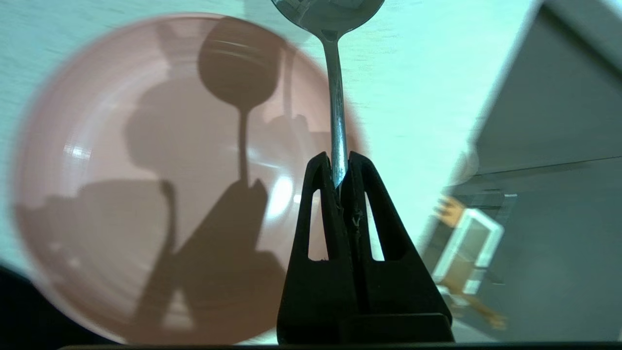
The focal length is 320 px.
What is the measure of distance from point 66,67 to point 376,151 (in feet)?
0.614

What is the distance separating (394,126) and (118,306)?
20.7 centimetres

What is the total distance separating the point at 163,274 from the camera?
182mm

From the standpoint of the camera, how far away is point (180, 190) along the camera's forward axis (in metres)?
0.187

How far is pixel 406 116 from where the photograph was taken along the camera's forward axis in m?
0.237

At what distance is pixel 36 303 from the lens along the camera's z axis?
17.3cm

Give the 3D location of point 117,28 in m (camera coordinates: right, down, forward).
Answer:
(-0.104, -0.080, 0.170)

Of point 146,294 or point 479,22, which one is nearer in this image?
point 146,294

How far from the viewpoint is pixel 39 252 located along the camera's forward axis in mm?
154

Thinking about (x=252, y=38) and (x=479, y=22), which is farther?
(x=479, y=22)

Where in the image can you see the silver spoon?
(335, 102)

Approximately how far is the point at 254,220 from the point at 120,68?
0.377ft

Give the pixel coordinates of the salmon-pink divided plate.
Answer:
(146, 204)

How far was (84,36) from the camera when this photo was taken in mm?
183

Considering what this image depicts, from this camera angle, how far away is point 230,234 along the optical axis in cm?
19.4

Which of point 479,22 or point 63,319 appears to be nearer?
point 63,319

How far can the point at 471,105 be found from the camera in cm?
25.6

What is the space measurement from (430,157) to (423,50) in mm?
85

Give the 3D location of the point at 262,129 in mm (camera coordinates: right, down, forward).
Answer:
(-31, -31, 202)
